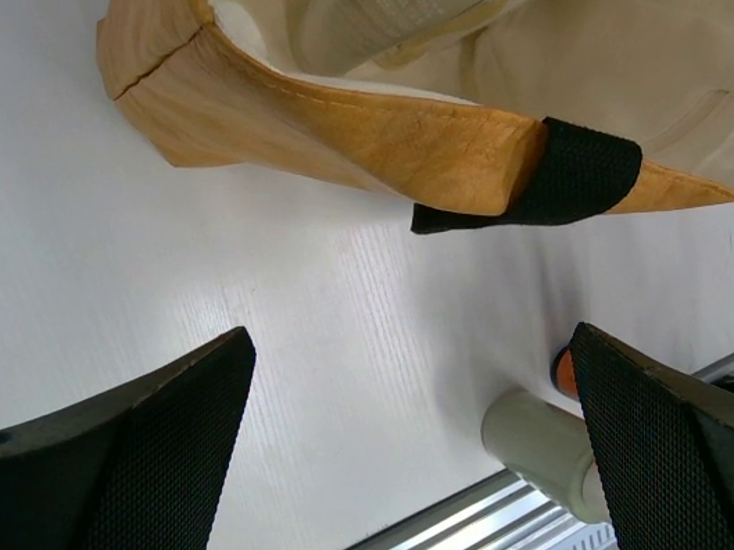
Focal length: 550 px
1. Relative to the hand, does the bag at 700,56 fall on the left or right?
For the bag at 700,56, it's right.
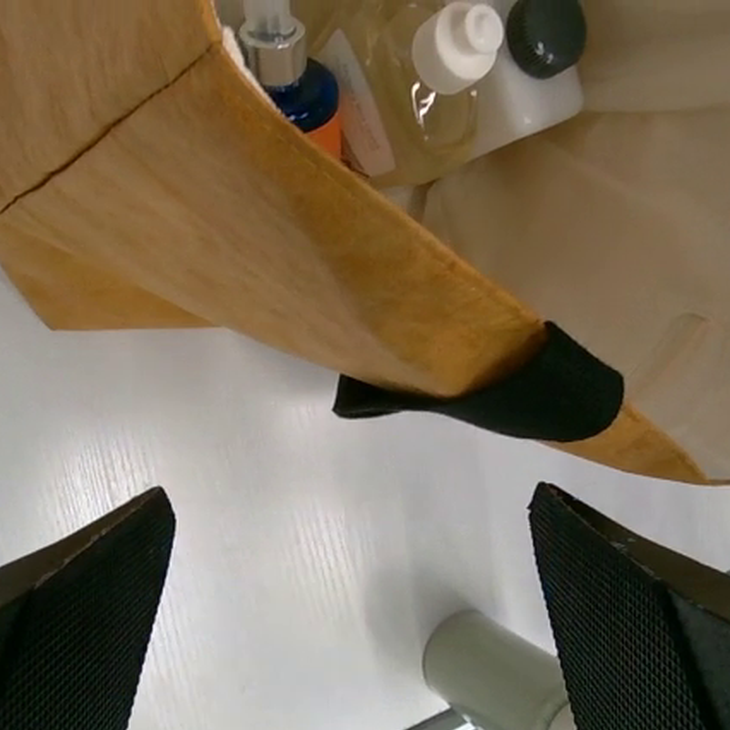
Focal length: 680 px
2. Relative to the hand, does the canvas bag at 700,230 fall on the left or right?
For the canvas bag at 700,230, it's right.
